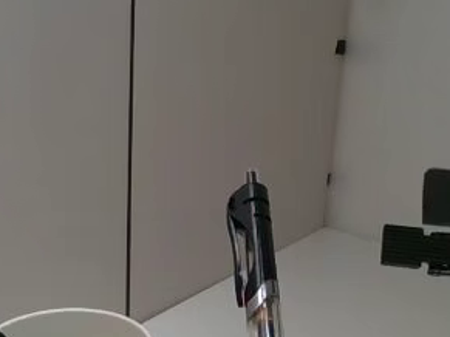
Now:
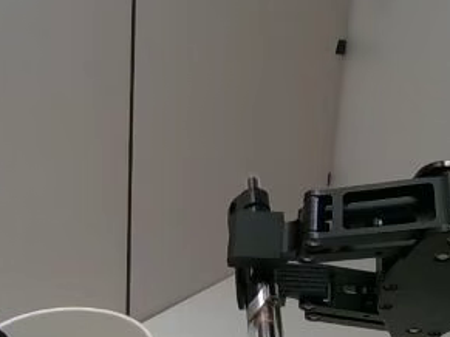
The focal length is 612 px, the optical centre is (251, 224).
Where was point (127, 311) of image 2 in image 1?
[127, 311]
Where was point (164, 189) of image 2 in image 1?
[164, 189]
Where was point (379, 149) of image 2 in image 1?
[379, 148]
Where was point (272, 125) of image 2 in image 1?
[272, 125]
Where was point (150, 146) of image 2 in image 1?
[150, 146]
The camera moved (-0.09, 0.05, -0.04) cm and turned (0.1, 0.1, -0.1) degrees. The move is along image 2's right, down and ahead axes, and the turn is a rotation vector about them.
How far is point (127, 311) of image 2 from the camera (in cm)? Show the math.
Match in image 1: (127, 311)
Lens distortion: small
Corrected for the turn = (127, 311) rotated by (-0.1, -0.1, 0.1) degrees = (126, 312)
Shift in x = 126 - 127 = -1 px, too small to triangulate
Estimated depth ~ 54.5 cm
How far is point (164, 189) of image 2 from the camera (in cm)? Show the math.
Match in image 1: (164, 189)
Lens distortion: small
Corrected for the turn = (164, 189) rotated by (-0.1, -0.1, 0.1) degrees = (163, 190)
Shift in x = 163 - 164 = -1 px, too small to triangulate
Estimated depth ~ 55.0 cm
